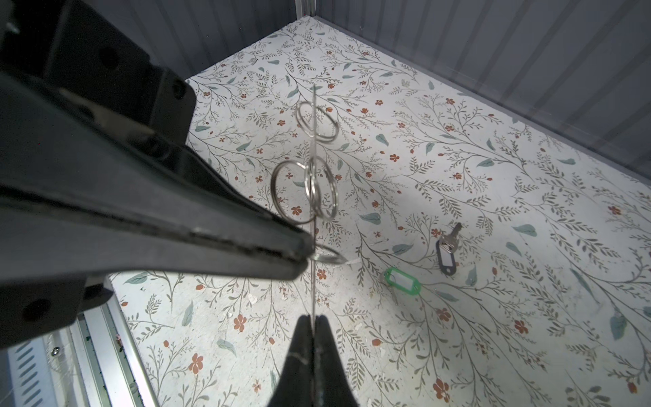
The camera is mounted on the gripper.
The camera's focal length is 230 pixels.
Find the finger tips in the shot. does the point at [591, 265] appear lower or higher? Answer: higher
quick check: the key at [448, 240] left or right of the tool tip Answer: right
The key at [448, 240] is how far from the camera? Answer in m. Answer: about 0.335 m
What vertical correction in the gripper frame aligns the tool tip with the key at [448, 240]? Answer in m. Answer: down by 0.116 m
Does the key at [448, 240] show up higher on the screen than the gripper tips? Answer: yes
